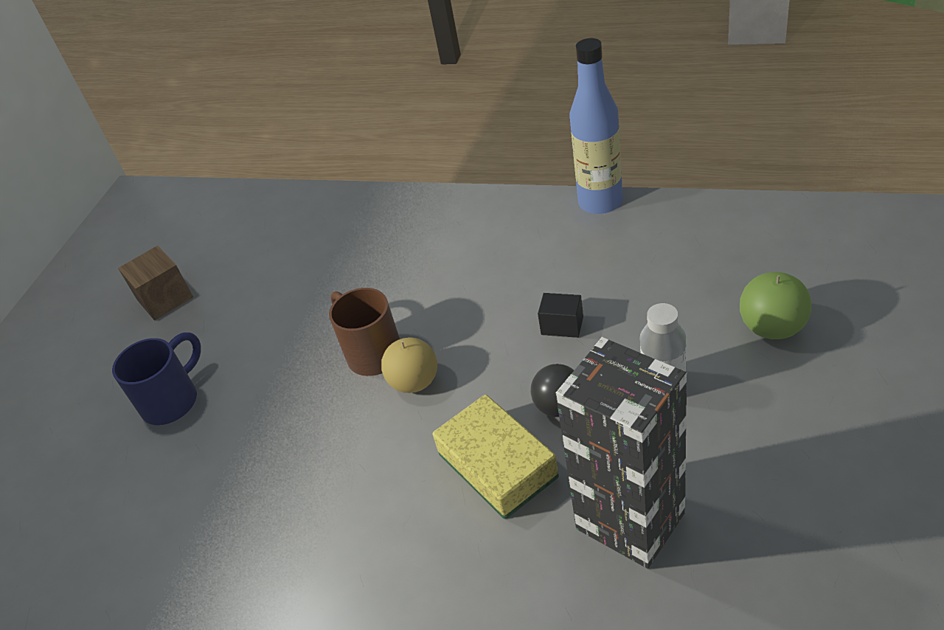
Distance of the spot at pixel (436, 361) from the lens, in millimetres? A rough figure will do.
In camera coordinates, the spot at pixel (436, 361) has a depth of 1015 millimeters.
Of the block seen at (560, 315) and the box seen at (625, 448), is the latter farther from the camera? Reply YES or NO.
NO
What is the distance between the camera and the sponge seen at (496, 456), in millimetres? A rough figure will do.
The camera is separated from the sponge seen at (496, 456) by 896 millimeters.
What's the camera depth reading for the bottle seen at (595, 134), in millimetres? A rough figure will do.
The bottle seen at (595, 134) lies at roughly 1101 millimeters from the camera.
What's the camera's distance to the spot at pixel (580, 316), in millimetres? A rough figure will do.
The spot at pixel (580, 316) appears at a camera distance of 1044 millimeters.
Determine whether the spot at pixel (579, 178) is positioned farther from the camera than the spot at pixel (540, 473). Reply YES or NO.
YES
